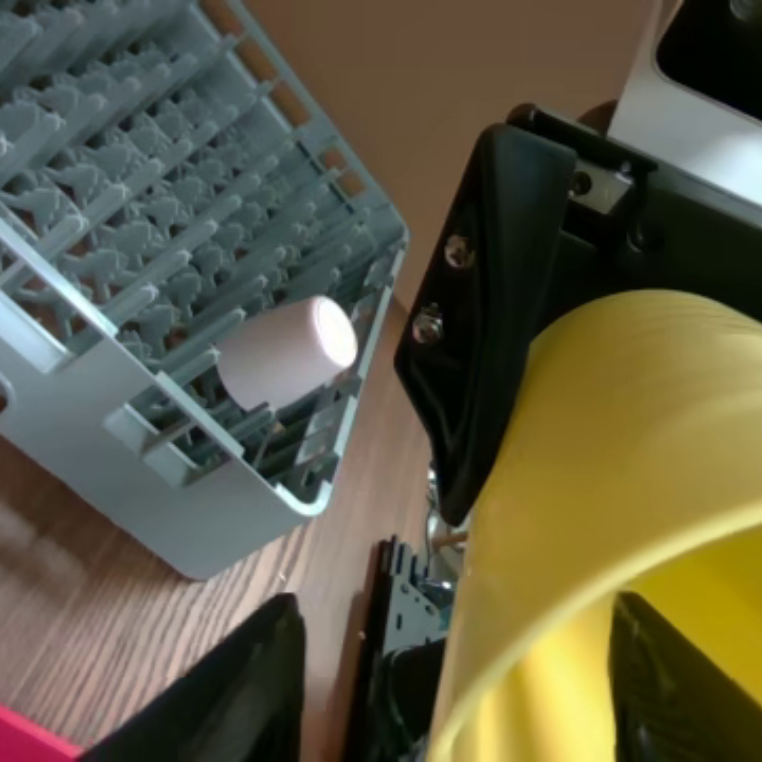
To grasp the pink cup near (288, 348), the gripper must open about 68 millimetres.
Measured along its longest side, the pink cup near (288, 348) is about 101 millimetres.
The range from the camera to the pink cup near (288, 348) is 479 millimetres.
